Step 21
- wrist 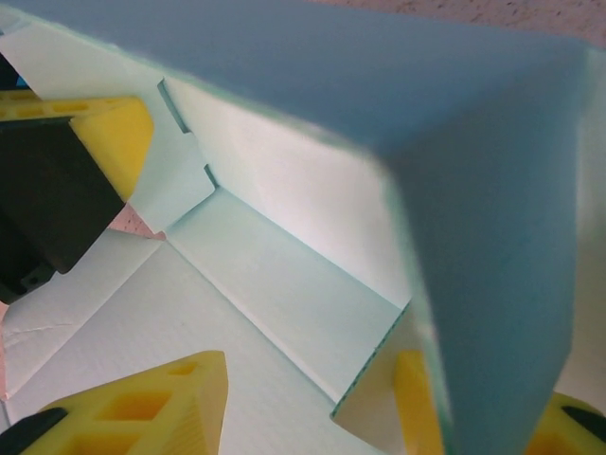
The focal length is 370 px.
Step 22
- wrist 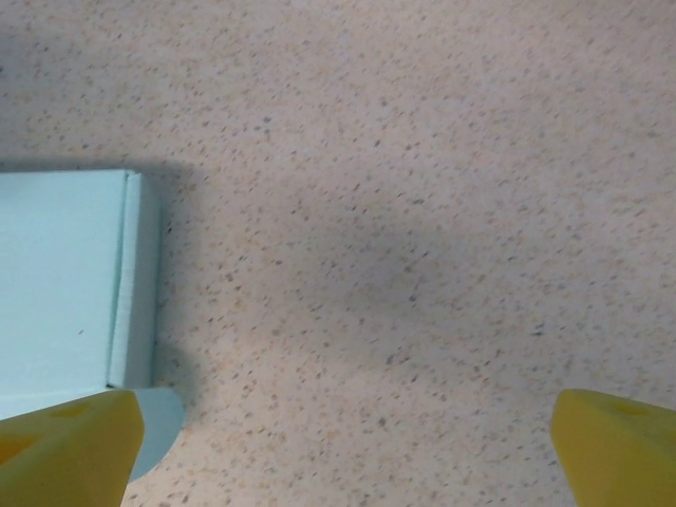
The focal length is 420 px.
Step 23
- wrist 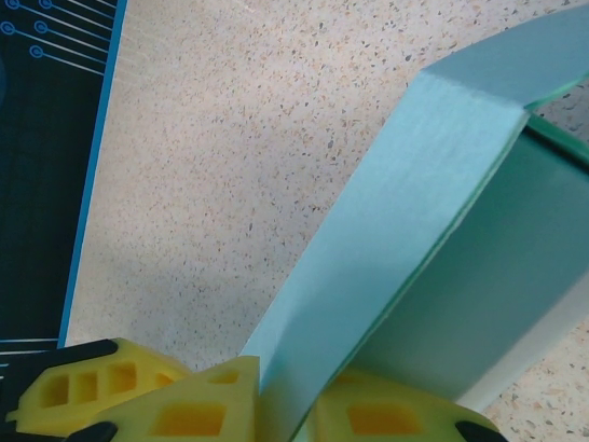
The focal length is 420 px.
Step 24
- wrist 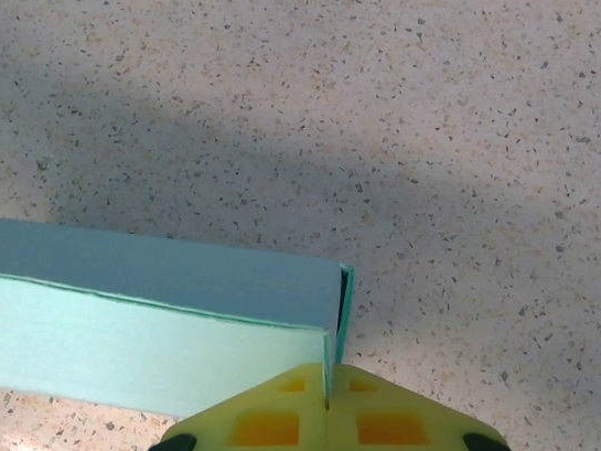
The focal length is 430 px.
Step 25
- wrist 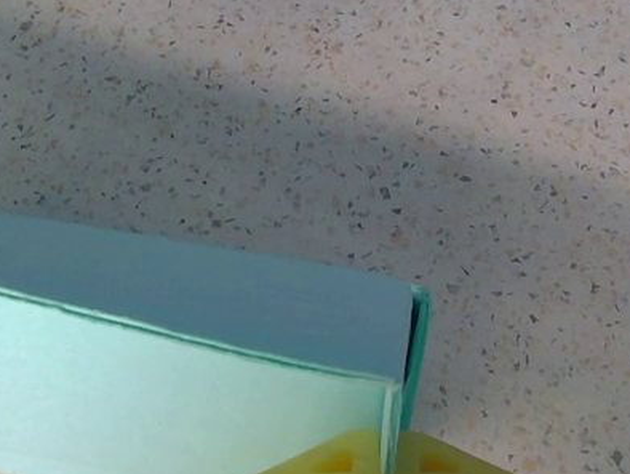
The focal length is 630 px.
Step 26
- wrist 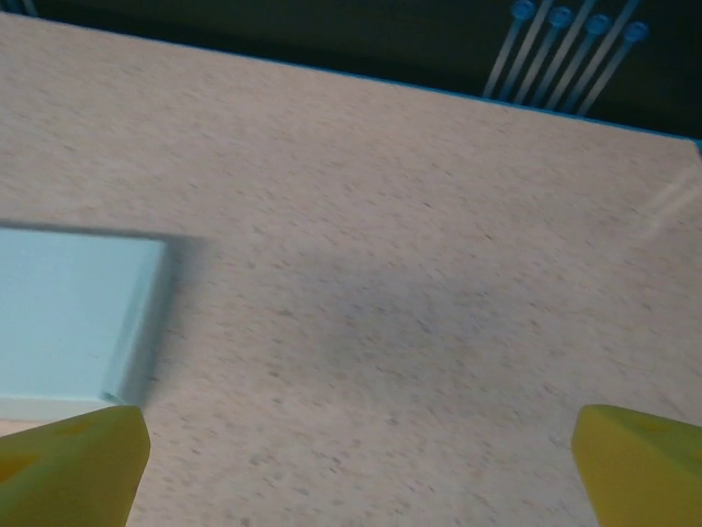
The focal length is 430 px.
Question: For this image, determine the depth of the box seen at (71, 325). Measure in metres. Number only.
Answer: 0.240

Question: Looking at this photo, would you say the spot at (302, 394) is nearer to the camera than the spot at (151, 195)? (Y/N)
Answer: Y

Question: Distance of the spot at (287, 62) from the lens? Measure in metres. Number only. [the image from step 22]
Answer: 0.279

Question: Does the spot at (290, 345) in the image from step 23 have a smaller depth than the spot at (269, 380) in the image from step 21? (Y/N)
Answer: Y

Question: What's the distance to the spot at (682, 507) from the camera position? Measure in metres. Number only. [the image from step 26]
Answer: 0.065

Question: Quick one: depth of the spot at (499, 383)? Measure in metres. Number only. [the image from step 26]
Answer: 0.295

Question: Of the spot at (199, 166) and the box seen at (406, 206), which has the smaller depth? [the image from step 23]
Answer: box seen at (406, 206)

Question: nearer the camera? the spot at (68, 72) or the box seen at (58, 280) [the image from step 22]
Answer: box seen at (58, 280)

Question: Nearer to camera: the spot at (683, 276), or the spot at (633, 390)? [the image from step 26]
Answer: spot at (633, 390)

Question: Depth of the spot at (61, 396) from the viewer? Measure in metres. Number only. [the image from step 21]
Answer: 0.163

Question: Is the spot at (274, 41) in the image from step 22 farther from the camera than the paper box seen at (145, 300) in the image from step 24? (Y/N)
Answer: Y

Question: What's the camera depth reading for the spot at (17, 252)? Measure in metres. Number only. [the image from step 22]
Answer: 0.184

